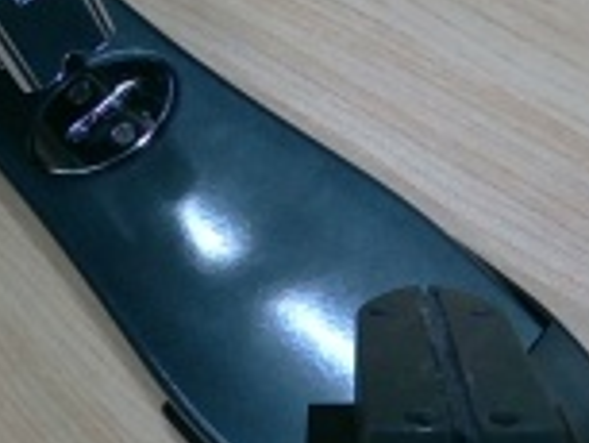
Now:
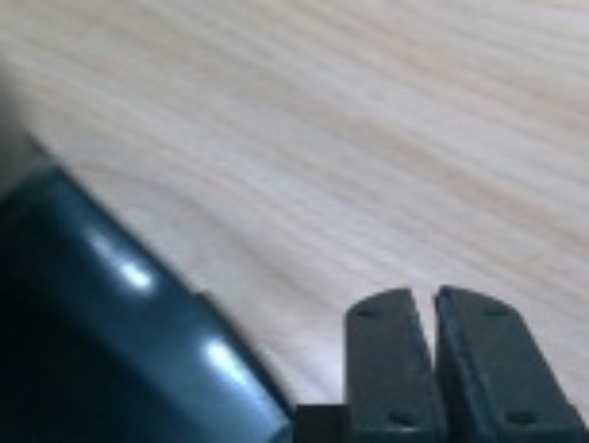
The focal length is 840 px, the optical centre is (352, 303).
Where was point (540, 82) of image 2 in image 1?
out of view
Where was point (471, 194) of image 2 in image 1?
out of view
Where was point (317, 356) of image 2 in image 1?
hidden
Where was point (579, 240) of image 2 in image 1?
out of view
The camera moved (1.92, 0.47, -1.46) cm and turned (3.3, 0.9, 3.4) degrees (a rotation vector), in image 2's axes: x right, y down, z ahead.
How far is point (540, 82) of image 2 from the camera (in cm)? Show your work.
In image 1: out of view, so can't triangulate
Depth: about 17.2 cm
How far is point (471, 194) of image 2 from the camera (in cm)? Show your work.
In image 1: out of view, so can't triangulate
Depth: about 16.1 cm
